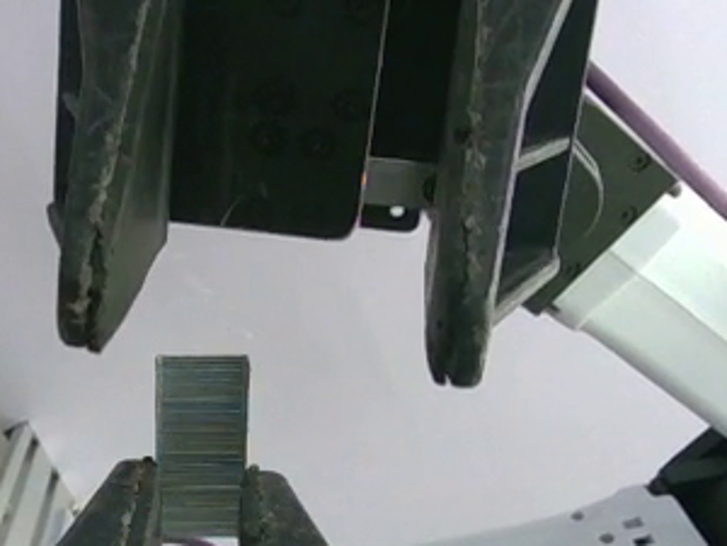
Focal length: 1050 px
Query: From where the camera sits, does the surface at (x=306, y=161) lie nearer than the surface at (x=645, y=462)?
(A) No (B) Yes
Result: B
Query: How much deeper does the surface at (x=546, y=438) sit in the image than the surface at (x=175, y=110)?
(A) 0.583 metres (B) 0.351 metres
Result: A
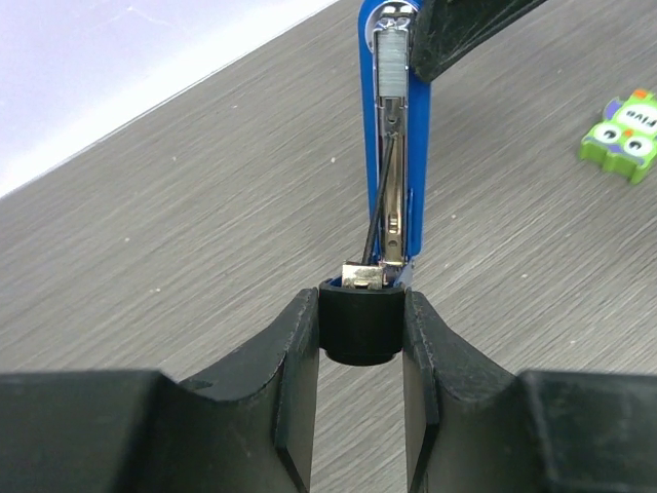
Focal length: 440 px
Query: From where the camera sits, does the surface at (x=517, y=344) lie nearer than the surface at (x=438, y=340)?
(A) Yes (B) No
Result: B
Query: How much deeper does the surface at (x=158, y=148) sit in the image than the surface at (x=571, y=117)?
(A) 0.214 metres (B) 0.129 metres (C) 0.077 metres (D) 0.357 metres
Result: B
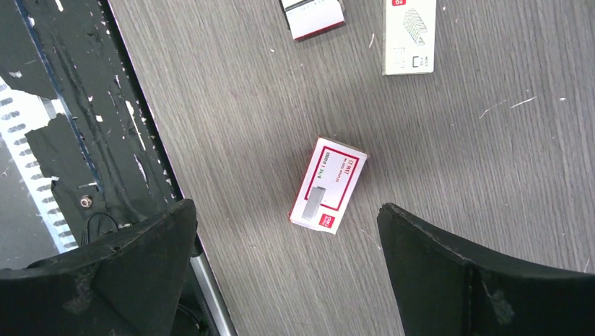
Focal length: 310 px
Query: From where the camera sits, does the surface at (x=233, y=47) lie nearer than the surface at (x=506, y=262)?
(A) Yes (B) No
Result: B
